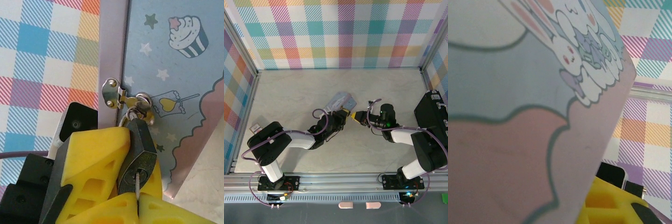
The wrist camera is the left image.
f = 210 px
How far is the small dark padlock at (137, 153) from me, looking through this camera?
9.6 cm

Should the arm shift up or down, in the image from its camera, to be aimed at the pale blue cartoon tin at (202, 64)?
Up

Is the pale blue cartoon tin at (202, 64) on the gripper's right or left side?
Right

